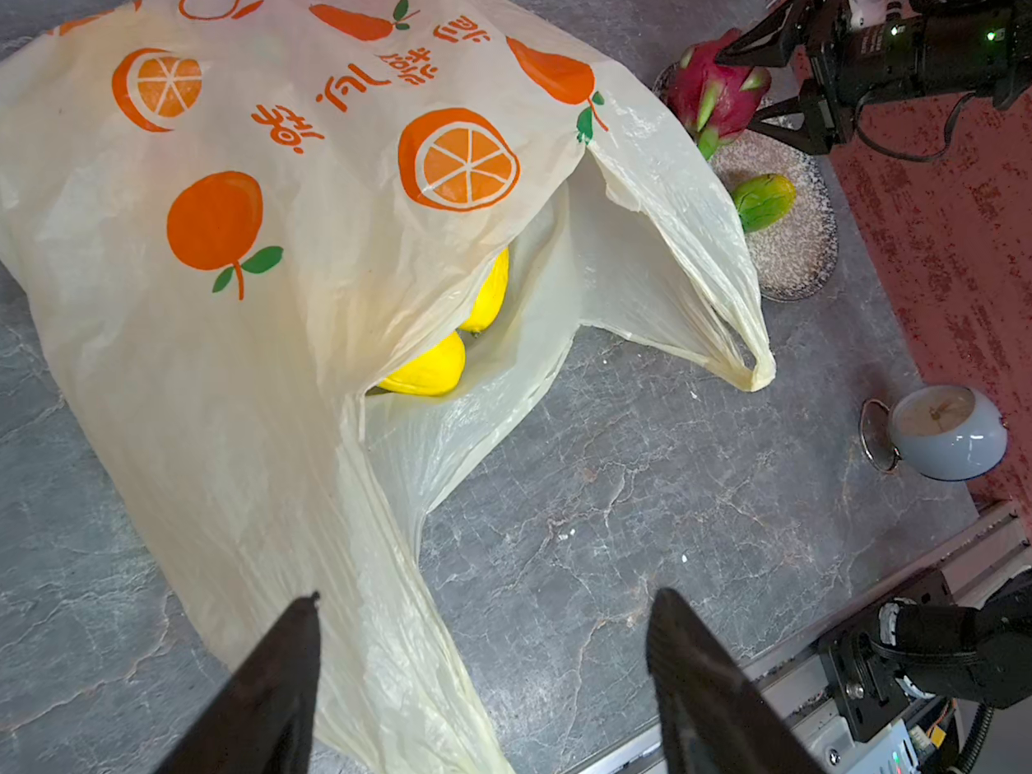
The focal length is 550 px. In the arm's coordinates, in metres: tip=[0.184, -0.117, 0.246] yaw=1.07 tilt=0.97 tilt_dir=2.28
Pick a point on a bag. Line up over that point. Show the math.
Bag: at (230, 157)
Where the gripper would land: (354, 596)
Error right in the image ≈ -0.057 m
Error up in the image ≈ 0.157 m
Image right, in the arm's axes = (cos(yaw), sin(yaw)) = (cos(1.07), sin(1.07)) = (0.480, 0.877)
Image up, in the arm's axes = (-sin(yaw), cos(yaw)) = (-0.877, 0.480)
Move = error right · image right + error up · image up = -0.057 · (0.480, 0.877) + 0.157 · (-0.877, 0.480) = (-0.165, 0.025) m
Target = tip + move = (0.184, -0.117) + (-0.165, 0.025) = (0.019, -0.092) m
Distance to move = √((-0.165)² + 0.025²) = 0.167 m
Lined up already (within 0.02 m)? 0.167 ≥ 0.02, so no
